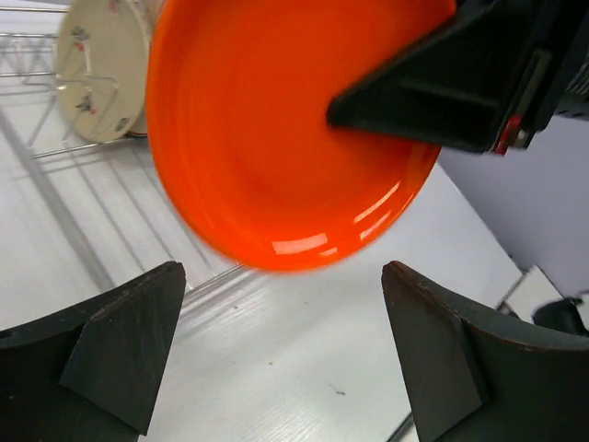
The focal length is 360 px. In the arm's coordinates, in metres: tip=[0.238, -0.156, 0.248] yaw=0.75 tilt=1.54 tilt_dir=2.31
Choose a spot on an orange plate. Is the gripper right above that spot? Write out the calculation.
Orange plate: pixel (285, 192)
Spot straight below the gripper: (169, 388)
Error right in the picture ≈ -0.002 m
Error up in the picture ≈ 0.036 m
Picture right, in the arm's axes = (cos(yaw), sin(yaw)) = (cos(0.75), sin(0.75)) = (0.732, 0.682)
Picture up, in the arm's axes = (-sin(yaw), cos(yaw)) = (-0.682, 0.732)
Move = error right · picture right + error up · picture up = -0.002 · (0.732, 0.682) + 0.036 · (-0.682, 0.732) = (-0.026, 0.025) m
Target = tip + move = (0.238, -0.156) + (-0.026, 0.025) = (0.212, -0.131) m
Length of the move = √((-0.026)² + 0.025²) = 0.036 m
Lined up (within 0.02 m)? 0.036 ≥ 0.02, so no
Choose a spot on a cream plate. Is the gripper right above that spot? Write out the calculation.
Cream plate: pixel (103, 41)
Spot straight below the gripper: (169, 388)
Error right in the picture ≈ -0.149 m
Error up in the picture ≈ 0.293 m
Picture right, in the arm's axes = (cos(yaw), sin(yaw)) = (cos(0.75), sin(0.75)) = (0.732, 0.682)
Picture up, in the arm's axes = (-sin(yaw), cos(yaw)) = (-0.682, 0.732)
Move = error right · picture right + error up · picture up = -0.149 · (0.732, 0.682) + 0.293 · (-0.682, 0.732) = (-0.309, 0.113) m
Target = tip + move = (0.238, -0.156) + (-0.309, 0.113) = (-0.071, -0.043) m
Length of the move = √((-0.309)² + 0.113²) = 0.329 m
Lined up (within 0.02 m)? 0.329 ≥ 0.02, so no
